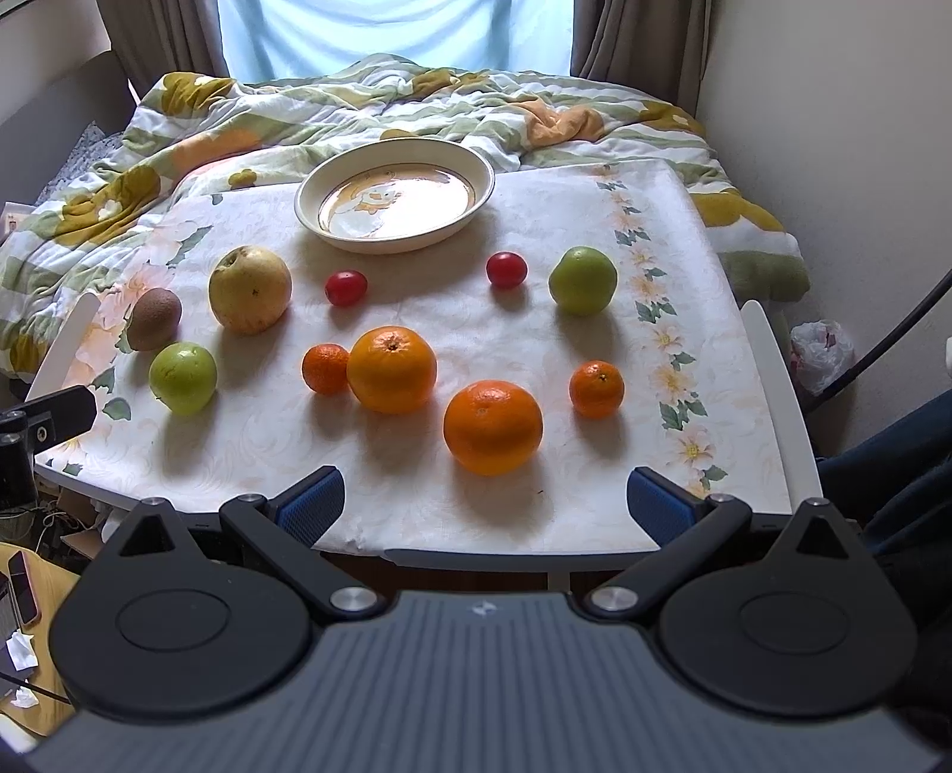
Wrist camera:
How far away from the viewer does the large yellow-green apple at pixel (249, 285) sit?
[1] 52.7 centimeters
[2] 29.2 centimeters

2

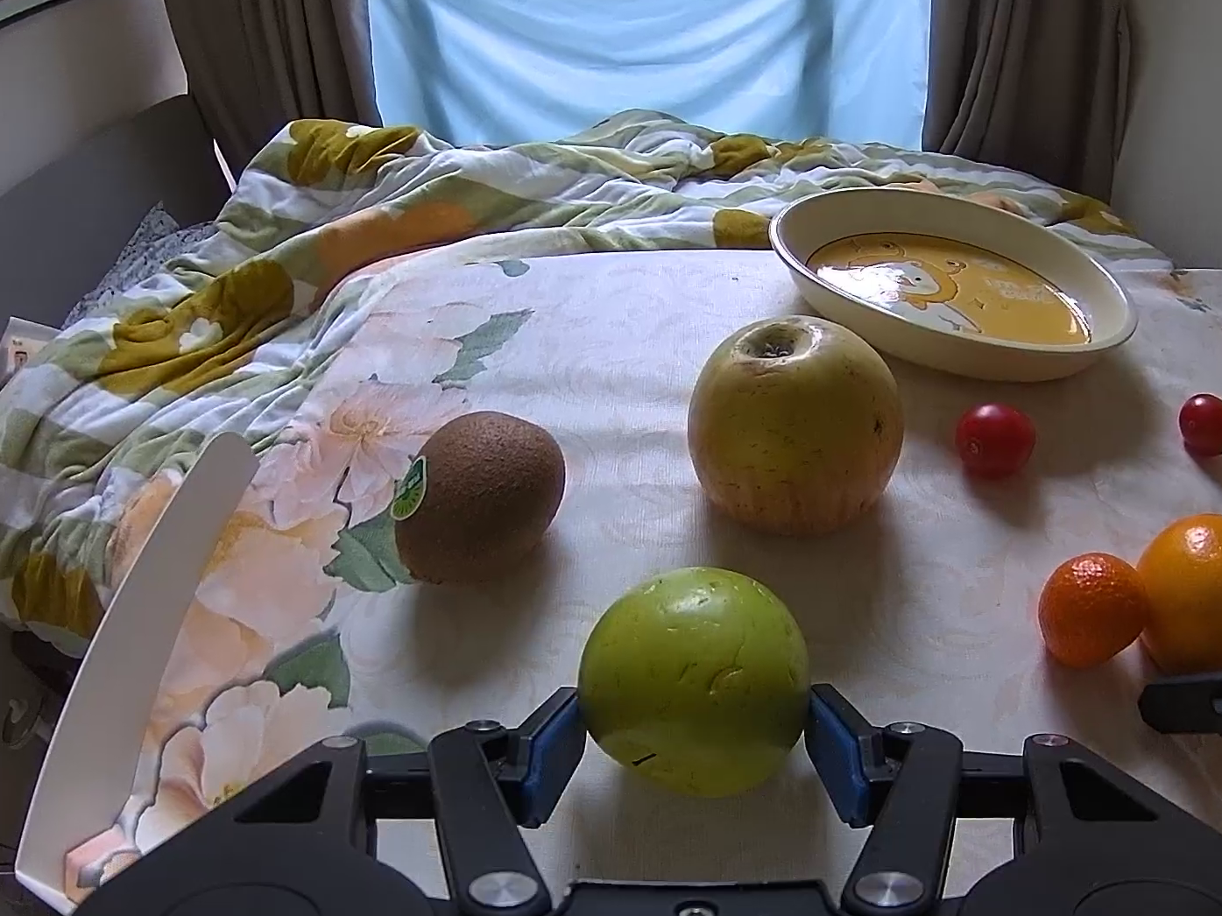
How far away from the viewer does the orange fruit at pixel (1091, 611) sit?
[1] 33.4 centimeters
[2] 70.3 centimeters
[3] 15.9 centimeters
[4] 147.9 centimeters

3

